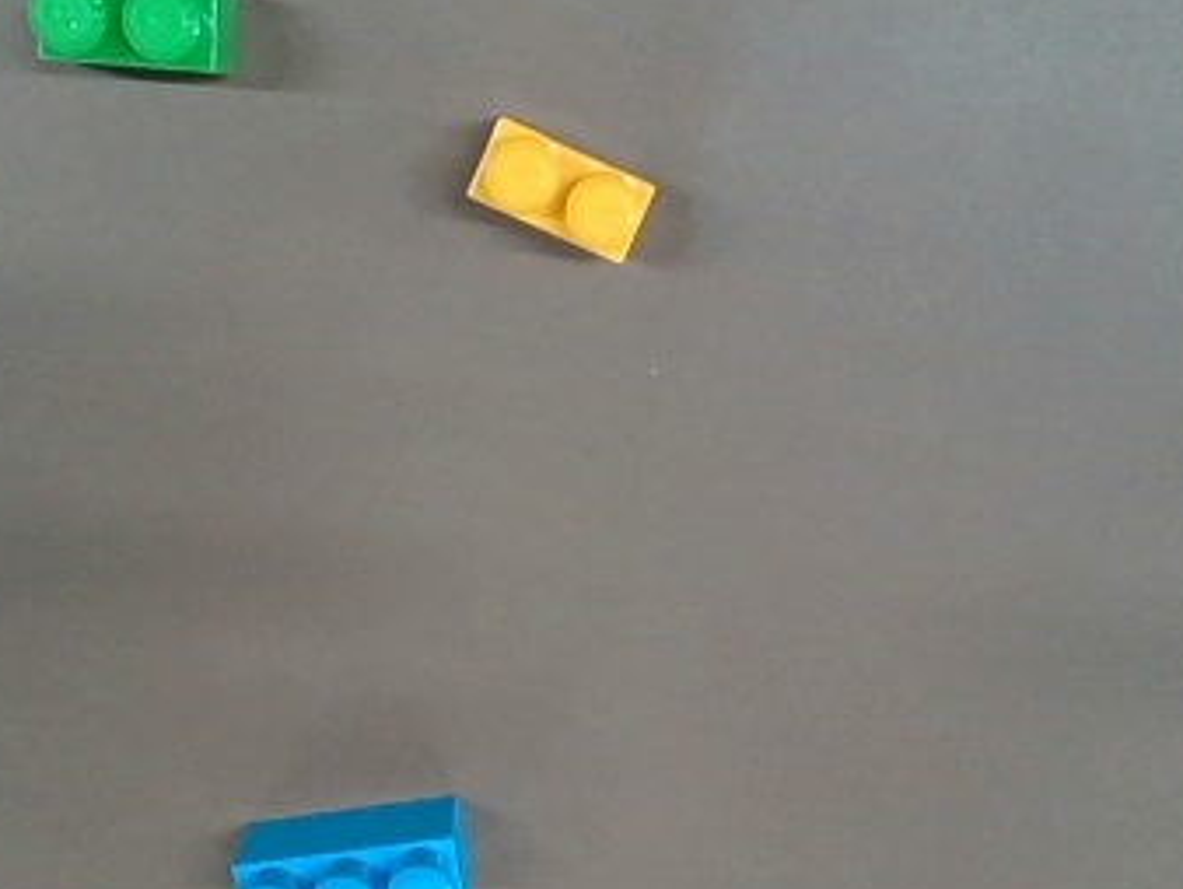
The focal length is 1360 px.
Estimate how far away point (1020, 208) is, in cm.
53.0
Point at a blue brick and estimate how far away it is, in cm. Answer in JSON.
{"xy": [334, 866], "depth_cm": 55.9}
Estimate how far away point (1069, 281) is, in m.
0.538
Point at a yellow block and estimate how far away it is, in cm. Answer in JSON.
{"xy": [533, 176], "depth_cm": 48.0}
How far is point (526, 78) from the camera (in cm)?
51.5
